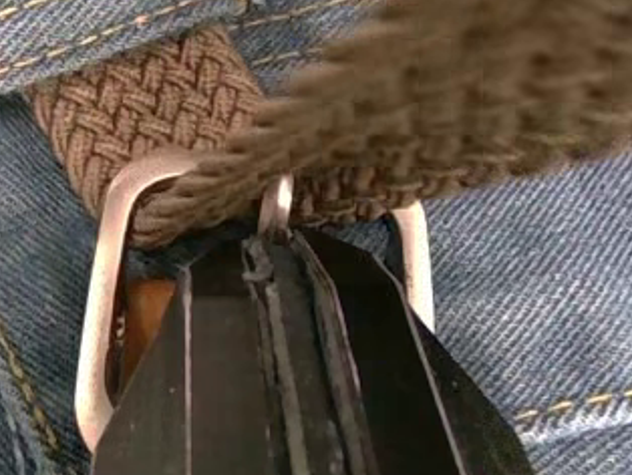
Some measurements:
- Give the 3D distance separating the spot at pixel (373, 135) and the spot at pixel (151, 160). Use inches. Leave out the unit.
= 1.1
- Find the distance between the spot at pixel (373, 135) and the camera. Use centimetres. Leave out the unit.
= 7.8
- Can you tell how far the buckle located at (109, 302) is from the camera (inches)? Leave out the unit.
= 3.2
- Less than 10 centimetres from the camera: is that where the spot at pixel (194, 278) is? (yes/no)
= yes
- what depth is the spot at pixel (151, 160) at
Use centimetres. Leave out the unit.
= 8.9
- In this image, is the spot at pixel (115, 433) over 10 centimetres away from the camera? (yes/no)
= no
